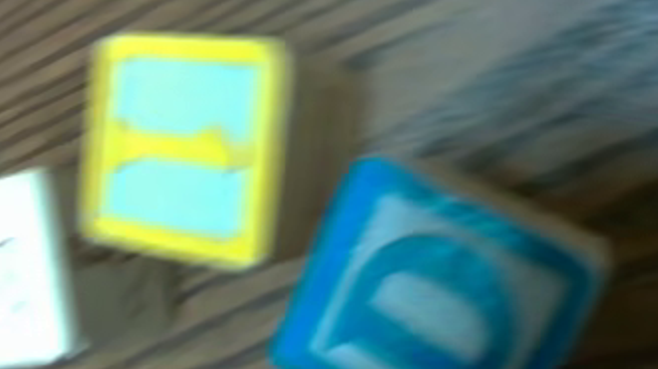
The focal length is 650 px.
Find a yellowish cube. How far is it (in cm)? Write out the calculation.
Position in the image: (190, 92)
Edge pixels: (174, 259), (196, 36)
Size in the image = √((196 − 174)² + (259 − 36)²) = 224 px
Real size ≈ 3.0 cm
Depth = focal length × real size ÷ size in the image = 650 × 3.0 ÷ 224 = 8.7 cm
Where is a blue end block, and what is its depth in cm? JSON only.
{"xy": [451, 282], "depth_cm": 7.3}
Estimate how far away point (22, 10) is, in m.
0.14
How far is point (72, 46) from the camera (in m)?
0.14
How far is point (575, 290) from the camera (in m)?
0.07
